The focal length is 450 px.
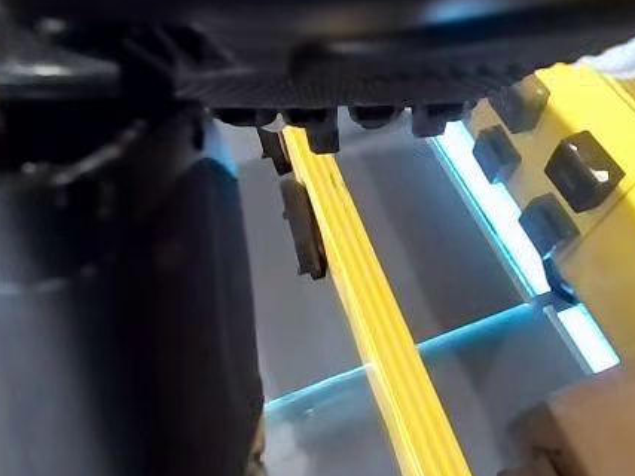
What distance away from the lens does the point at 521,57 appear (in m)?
0.059

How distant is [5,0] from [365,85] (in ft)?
0.158

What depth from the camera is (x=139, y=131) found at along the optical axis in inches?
1.90

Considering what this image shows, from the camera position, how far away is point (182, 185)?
0.182 ft

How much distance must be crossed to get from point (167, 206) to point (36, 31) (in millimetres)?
24

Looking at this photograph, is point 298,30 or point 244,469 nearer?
point 298,30

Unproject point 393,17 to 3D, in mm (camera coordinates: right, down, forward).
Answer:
(9, -26, 52)

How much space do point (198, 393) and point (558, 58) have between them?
0.066m

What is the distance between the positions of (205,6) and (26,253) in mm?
33

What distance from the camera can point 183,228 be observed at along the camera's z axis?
5.5 cm

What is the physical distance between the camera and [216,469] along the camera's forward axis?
2.53 inches

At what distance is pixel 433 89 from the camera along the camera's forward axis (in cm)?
7.4

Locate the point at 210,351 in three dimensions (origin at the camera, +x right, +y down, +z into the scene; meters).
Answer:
(-0.015, 0.016, 0.063)

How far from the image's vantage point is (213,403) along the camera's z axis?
0.064 m

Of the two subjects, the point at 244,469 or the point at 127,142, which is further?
the point at 244,469

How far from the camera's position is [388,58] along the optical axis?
6.0cm

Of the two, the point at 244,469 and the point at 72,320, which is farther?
the point at 244,469

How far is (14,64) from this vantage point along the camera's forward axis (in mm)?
49

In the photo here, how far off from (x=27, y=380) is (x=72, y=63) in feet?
0.112

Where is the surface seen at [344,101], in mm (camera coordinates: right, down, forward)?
(5, -24, 78)

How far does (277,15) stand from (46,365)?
0.149ft
